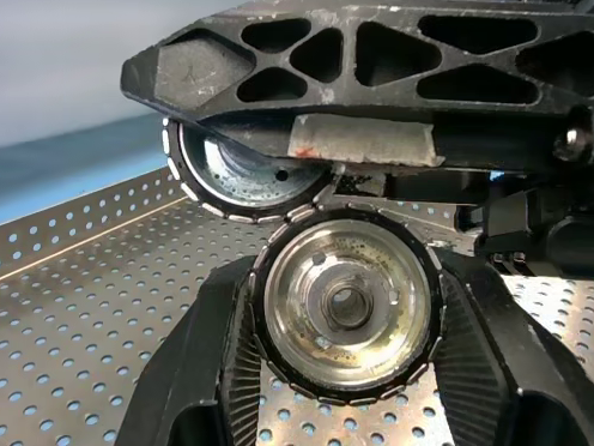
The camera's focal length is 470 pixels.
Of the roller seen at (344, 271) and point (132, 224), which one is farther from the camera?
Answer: Looking at point (132, 224) and the roller seen at (344, 271), the one further back is point (132, 224).
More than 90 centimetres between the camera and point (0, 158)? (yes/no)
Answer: no
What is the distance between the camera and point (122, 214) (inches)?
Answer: The camera sees point (122, 214) at a depth of 16.4 inches.
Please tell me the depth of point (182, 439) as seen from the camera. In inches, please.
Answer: Point (182, 439) sits 2.5 inches from the camera.
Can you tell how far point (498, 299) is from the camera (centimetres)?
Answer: The range from the camera to point (498, 299) is 7.5 centimetres.
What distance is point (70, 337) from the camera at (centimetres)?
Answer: The distance between the lens and point (70, 337) is 28.7 centimetres.
